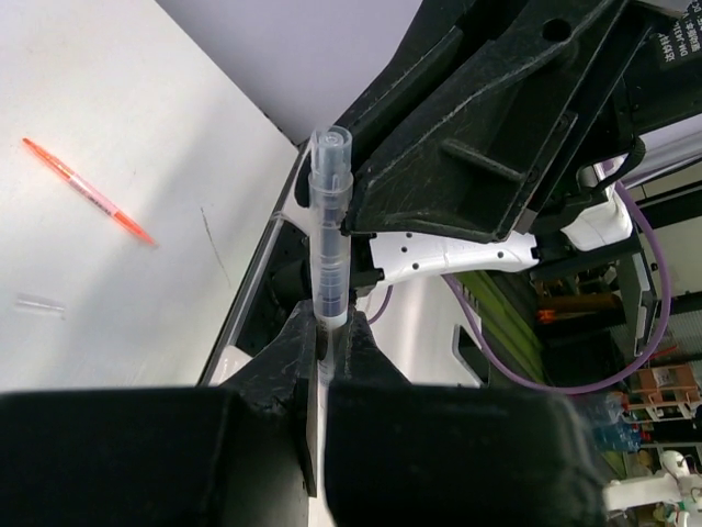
Input: By what amount is pixel (247,203) deeper than pixel (19,250)? Give it in m. Just the number.
Output: 0.214
Input: Estimate how far from the lens pixel (451,434) is. Give it in m. Just the number.
Output: 0.032
Input: What is the true 3D distance from pixel (19,250) to pixel (607,339)? Give it in m. Just the number.
Output: 4.207
Input: between pixel (607,339) and pixel (91,195) which is further from camera
Output: pixel (607,339)
